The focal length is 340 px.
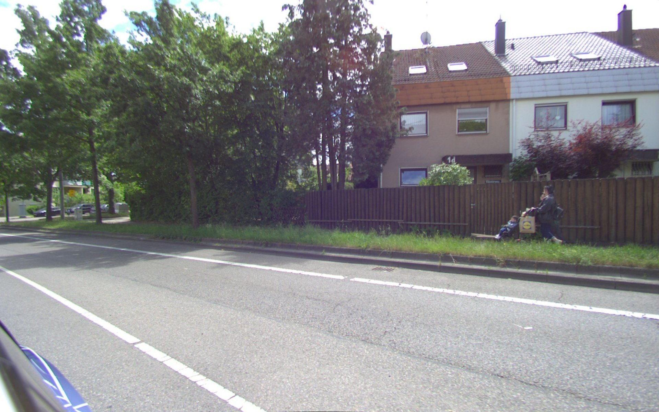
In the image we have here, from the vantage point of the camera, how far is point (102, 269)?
893 centimetres

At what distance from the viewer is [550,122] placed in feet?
52.4

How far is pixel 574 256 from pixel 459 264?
6.91 feet

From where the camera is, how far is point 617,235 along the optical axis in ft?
28.8

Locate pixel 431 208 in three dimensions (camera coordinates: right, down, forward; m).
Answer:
(3.75, 0.14, 11.95)

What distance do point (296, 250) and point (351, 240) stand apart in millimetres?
1827

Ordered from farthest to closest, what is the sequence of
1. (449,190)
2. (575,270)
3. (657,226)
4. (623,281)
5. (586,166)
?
(586,166)
(449,190)
(657,226)
(575,270)
(623,281)

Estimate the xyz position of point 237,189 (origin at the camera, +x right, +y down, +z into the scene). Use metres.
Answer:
(-4.64, -0.83, 18.34)

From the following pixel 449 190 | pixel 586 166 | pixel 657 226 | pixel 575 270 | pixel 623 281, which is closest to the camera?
pixel 623 281

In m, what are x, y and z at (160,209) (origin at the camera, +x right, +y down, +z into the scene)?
(-12.14, 0.32, 25.38)

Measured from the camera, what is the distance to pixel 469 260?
24.9 ft

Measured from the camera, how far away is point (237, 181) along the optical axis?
729 inches

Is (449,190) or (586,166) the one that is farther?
(586,166)

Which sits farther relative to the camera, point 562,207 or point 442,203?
point 442,203

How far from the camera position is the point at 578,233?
9.26 meters

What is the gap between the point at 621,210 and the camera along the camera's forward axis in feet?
28.7

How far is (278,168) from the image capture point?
713 inches

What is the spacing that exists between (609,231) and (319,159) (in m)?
11.5

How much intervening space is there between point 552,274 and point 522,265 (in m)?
0.62

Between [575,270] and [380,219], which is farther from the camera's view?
[380,219]

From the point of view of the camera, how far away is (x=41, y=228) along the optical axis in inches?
986

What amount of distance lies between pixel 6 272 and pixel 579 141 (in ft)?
62.0

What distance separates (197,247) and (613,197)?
42.6 feet
